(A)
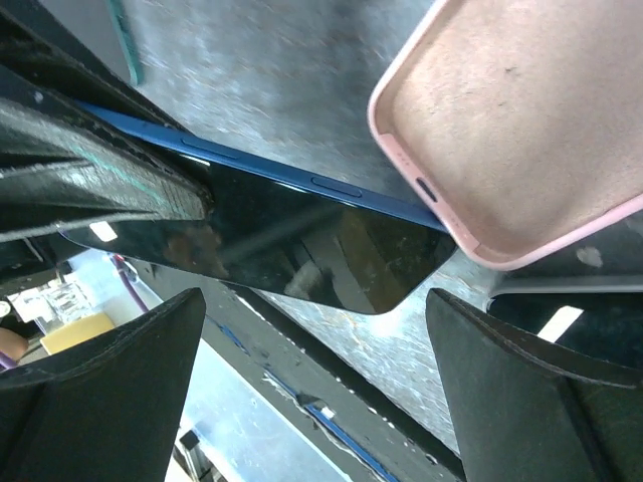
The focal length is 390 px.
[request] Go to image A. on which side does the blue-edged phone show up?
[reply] Left.
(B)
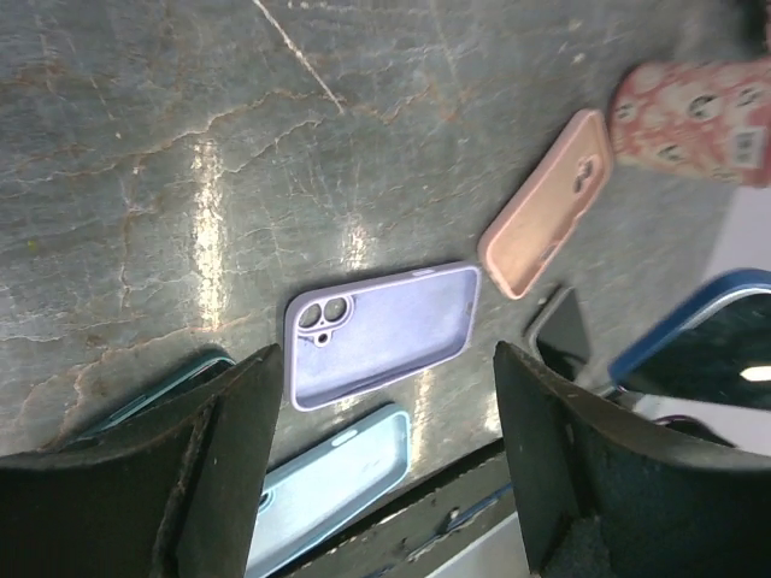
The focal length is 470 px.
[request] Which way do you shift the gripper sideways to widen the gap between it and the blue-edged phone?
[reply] Left.
